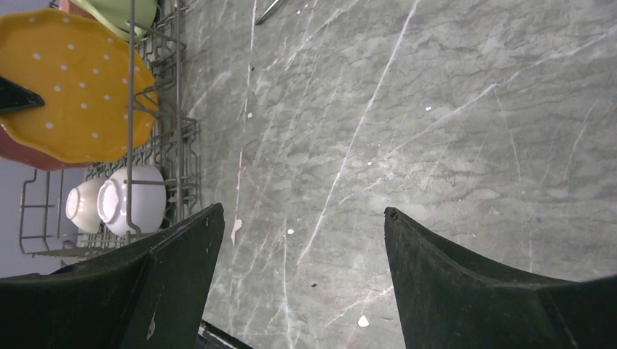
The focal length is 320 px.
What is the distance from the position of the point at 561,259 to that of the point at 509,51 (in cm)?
13.8

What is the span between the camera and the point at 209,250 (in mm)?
129

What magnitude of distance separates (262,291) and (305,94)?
0.21 meters

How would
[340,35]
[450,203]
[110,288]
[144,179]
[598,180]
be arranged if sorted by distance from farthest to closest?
[144,179], [340,35], [450,203], [598,180], [110,288]

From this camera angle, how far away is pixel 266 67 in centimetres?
35.2

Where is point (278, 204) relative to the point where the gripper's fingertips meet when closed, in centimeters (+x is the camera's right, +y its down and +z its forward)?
(-3.2, 1.4, 17.9)

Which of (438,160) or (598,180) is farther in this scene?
(438,160)

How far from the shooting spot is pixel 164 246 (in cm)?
9.2

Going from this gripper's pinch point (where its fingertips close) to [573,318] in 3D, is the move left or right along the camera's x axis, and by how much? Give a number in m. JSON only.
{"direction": "right", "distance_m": 0.042}

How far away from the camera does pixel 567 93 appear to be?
19.3 cm

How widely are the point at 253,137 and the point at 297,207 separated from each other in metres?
0.10

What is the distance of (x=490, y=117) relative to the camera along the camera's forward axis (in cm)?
21.7

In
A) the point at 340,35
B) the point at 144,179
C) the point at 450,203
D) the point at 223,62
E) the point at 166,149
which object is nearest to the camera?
the point at 450,203

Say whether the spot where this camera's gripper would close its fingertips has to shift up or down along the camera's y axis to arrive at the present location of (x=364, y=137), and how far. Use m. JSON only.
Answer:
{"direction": "up", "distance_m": 0.050}

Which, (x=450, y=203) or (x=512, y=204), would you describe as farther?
(x=450, y=203)

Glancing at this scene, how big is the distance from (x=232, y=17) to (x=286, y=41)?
108 mm

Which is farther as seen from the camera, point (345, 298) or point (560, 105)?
point (345, 298)

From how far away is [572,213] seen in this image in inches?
7.39

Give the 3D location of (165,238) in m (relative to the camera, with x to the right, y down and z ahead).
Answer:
(-0.047, 0.021, 0.100)

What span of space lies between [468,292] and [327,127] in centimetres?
24.2

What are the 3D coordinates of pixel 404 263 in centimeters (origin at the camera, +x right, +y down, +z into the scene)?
(3.2, 3.3, 11.3)

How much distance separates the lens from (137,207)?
410 mm

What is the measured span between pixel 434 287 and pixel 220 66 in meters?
0.39

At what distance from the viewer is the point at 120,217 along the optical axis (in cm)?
40.9

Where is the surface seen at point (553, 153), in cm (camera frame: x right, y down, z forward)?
(14.9, -1.2, 19.5)

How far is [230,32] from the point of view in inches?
15.53

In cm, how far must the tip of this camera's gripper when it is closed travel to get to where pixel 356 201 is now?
13.3
